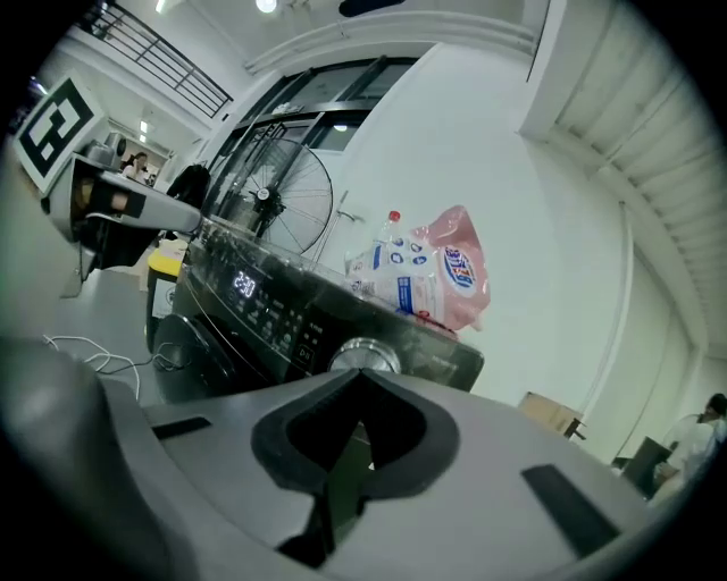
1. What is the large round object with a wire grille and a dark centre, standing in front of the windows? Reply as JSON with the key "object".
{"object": "fan"}
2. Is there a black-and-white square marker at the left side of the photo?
Yes, a black-and-white square marker is at the left side.
3. How far from the camera would you say point (446, 371) is in millimeters? Leave out the unit.
141
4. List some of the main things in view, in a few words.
Gripper, washing machine, detergent pouch, fan, marker, cardboard box, people
5. how much deeper in the frame is point (391, 152) than the panel buttons at (273, 318)
Answer in millimeters. Leave out the unit.
820
